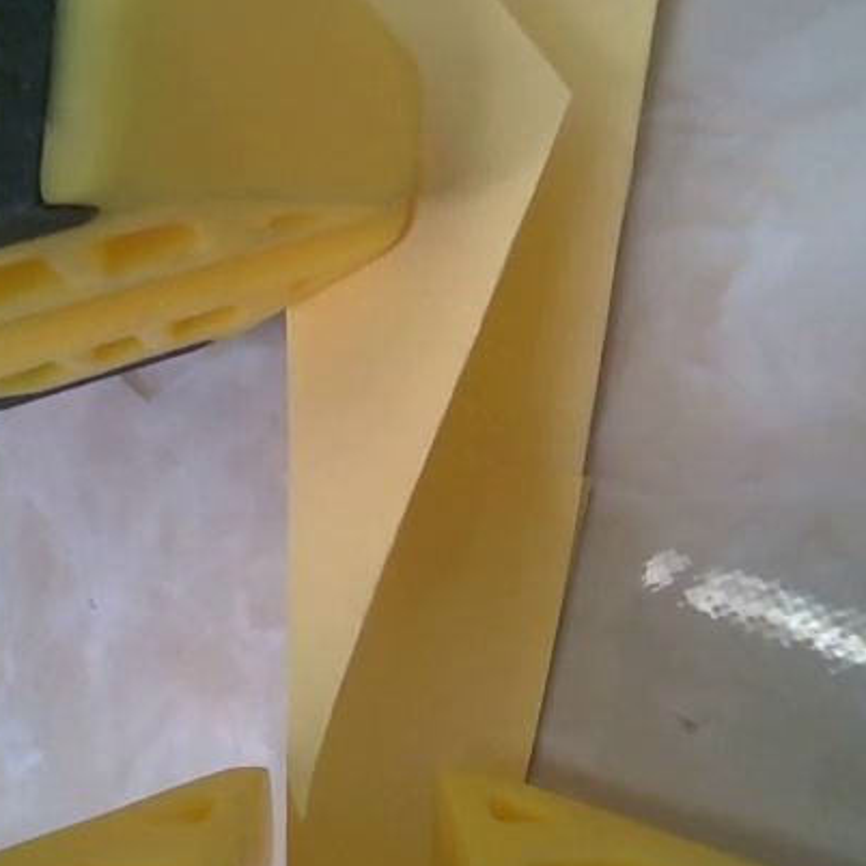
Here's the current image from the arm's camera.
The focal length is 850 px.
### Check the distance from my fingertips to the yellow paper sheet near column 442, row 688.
0.6 inches.

